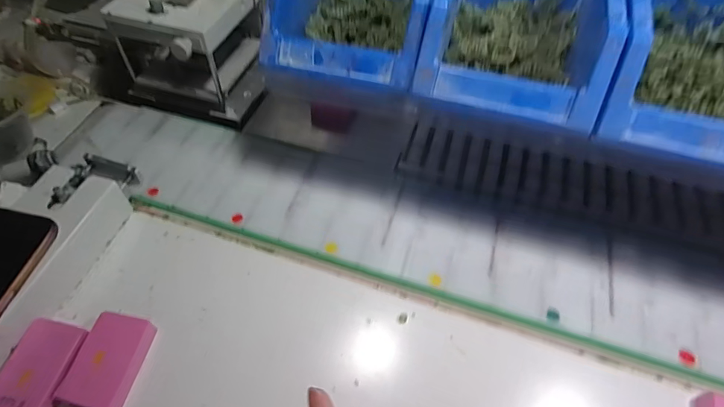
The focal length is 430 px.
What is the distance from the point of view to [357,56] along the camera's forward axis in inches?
12.84

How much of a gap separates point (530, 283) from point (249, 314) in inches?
9.38

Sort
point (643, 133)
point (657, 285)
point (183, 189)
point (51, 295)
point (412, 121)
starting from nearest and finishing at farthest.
1. point (643, 133)
2. point (51, 295)
3. point (657, 285)
4. point (183, 189)
5. point (412, 121)

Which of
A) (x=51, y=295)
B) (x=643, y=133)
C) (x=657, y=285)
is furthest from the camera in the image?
(x=657, y=285)

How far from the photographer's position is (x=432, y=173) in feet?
1.531

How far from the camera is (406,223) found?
0.408 meters

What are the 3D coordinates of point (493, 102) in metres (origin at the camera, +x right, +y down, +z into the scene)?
(0.091, -0.071, 0.310)

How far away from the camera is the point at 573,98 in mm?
299

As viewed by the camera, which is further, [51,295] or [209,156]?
[209,156]

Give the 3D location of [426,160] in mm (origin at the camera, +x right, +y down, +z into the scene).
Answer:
(68, -47, 472)

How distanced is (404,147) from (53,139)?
0.413 m

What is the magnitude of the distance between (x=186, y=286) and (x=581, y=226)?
14.61 inches

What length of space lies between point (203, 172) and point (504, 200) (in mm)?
316

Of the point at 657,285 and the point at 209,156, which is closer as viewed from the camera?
the point at 657,285

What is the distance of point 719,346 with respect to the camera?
1.161ft

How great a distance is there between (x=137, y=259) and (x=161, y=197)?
0.067 m

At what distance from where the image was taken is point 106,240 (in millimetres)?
385

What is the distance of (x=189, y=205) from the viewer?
417 millimetres

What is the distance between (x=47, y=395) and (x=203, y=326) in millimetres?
117

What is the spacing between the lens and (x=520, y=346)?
0.357 metres

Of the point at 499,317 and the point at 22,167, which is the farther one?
the point at 22,167

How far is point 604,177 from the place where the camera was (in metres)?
0.461

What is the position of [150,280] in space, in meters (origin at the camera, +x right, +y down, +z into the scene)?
(-0.190, 0.069, 0.369)
